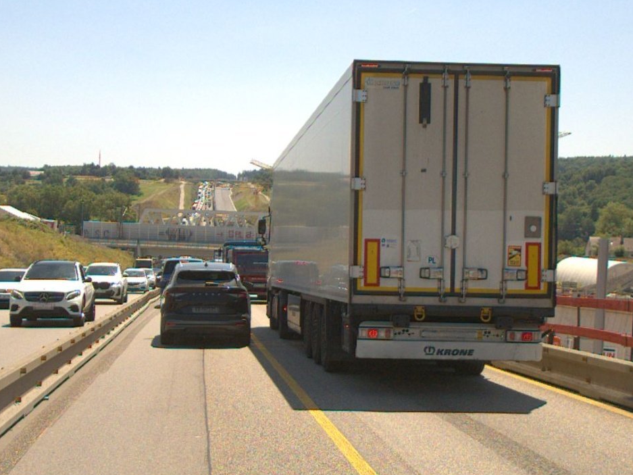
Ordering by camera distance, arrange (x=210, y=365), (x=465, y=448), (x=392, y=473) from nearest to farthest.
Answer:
(x=392, y=473), (x=465, y=448), (x=210, y=365)

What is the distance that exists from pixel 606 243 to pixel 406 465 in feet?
78.1

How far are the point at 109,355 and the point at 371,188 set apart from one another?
23.9 feet

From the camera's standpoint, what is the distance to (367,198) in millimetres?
13253

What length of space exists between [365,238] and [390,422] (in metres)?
2.60

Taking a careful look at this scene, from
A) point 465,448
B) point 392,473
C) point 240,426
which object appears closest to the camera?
point 392,473

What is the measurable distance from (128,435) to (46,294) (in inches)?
740

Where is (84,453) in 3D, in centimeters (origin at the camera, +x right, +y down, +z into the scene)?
(-189, 168, 875)

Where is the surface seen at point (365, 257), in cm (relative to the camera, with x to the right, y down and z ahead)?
(59, 24, 1323)

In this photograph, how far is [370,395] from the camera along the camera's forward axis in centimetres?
1345

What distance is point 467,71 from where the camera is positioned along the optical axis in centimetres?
1330

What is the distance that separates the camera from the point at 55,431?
9.97 meters

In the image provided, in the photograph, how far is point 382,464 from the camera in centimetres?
877

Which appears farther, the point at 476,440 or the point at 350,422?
the point at 350,422

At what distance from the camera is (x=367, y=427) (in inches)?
422

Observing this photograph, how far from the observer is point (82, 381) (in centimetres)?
1434

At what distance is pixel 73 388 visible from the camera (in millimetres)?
13412

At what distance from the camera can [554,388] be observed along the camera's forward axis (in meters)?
14.9

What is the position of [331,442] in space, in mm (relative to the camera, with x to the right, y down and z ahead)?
(133, 1733, 9698)

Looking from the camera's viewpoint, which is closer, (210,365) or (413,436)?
(413,436)

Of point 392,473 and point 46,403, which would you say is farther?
point 46,403

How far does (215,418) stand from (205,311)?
9.65 m

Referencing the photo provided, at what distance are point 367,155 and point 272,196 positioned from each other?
13972mm
